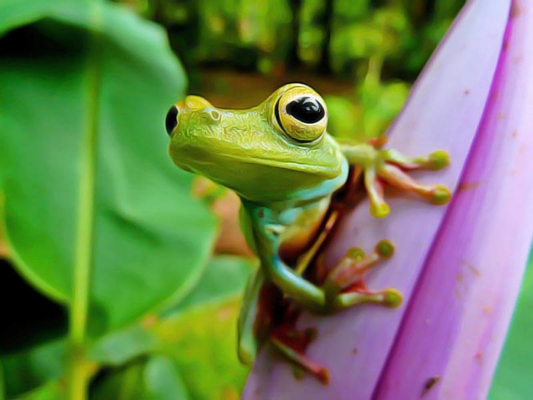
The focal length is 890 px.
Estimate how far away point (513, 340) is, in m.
0.088
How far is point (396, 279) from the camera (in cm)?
8.6
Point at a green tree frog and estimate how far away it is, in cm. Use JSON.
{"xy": [292, 195], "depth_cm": 9.3}
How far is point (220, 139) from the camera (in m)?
0.085
